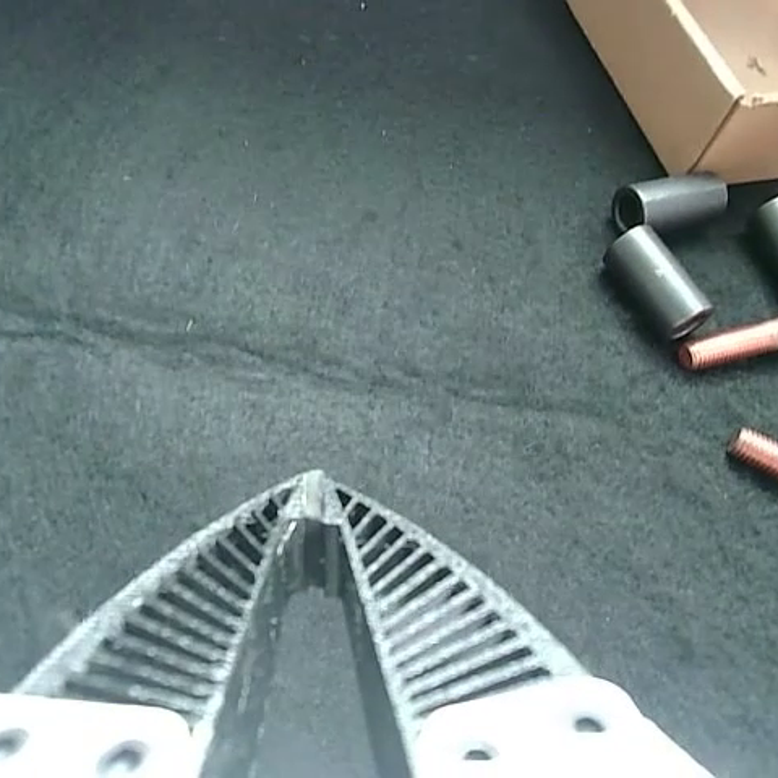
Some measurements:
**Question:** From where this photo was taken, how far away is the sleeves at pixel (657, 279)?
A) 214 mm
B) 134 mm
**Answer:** A) 214 mm

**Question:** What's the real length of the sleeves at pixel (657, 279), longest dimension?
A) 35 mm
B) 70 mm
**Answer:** A) 35 mm

